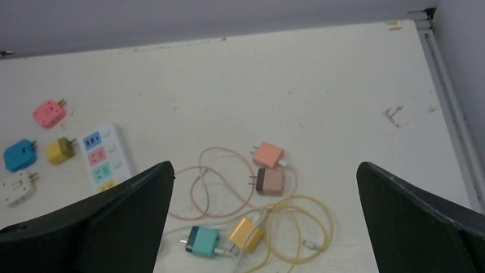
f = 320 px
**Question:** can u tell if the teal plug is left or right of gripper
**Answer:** left

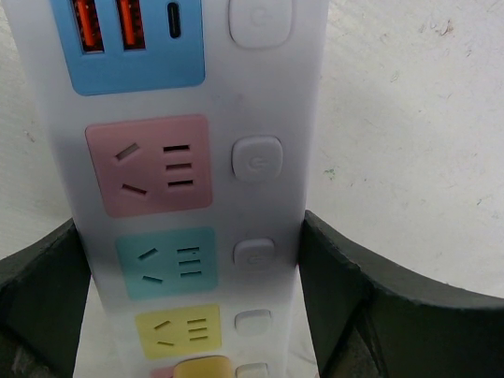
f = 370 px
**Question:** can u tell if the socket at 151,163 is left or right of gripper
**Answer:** left

